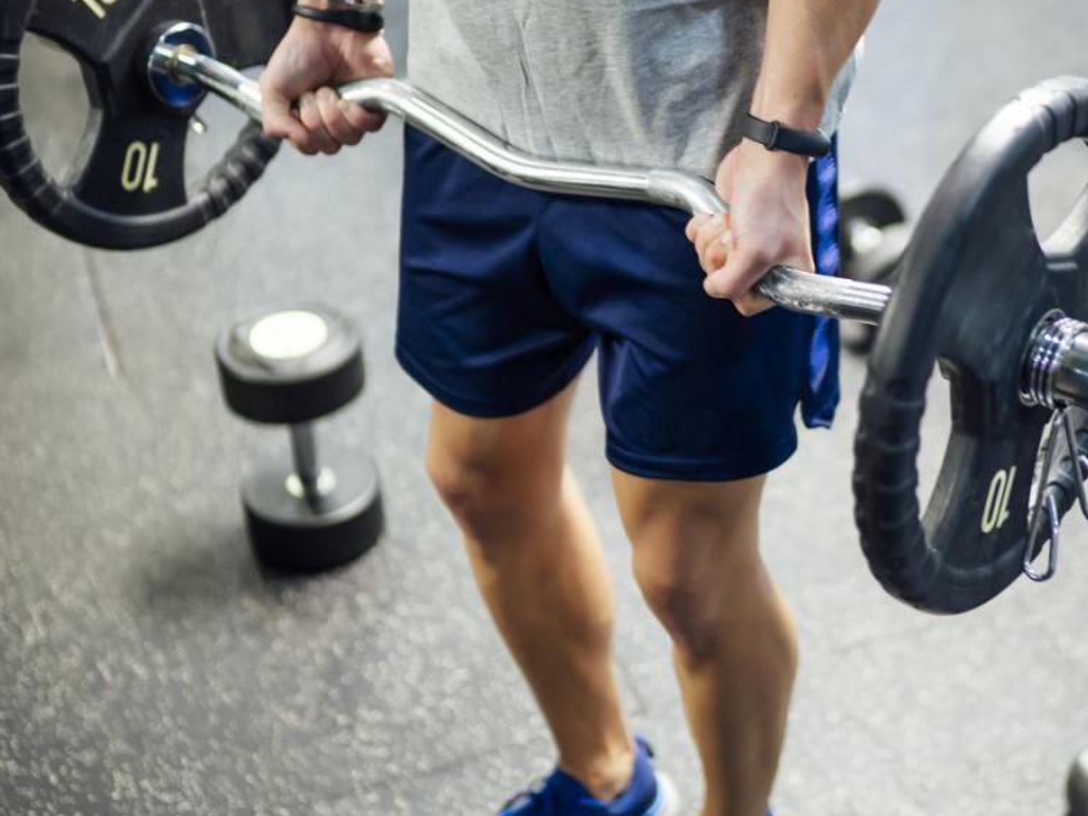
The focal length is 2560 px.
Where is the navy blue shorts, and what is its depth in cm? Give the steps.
Location: (612, 304)
Endpoints: (402, 243), (833, 408)
Apparent span = sqrt((833 - 402)^2 + (408 - 243)^2) = 462 px
True span ≈ 36.8 cm
Distance from the camera = focal length * true span / apparent span = 2560 * 36.8 / 462 = 203.9 cm
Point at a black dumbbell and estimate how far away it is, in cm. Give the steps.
Location: (295, 399)
Endpoints: (281, 310), (321, 566)
Apparent span = sqrt((321 - 281)^2 + (566 - 310)^2) = 259 px
True span ≈ 28.4 cm
Distance from the camera = focal length * true span / apparent span = 2560 * 28.4 / 259 = 280.7 cm
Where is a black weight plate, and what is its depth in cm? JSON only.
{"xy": [989, 340], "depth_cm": 174.5}
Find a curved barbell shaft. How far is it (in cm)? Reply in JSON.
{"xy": [795, 288], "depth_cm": 184.5}
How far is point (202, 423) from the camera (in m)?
3.106
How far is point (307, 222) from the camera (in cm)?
361.9
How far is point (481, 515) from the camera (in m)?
2.245
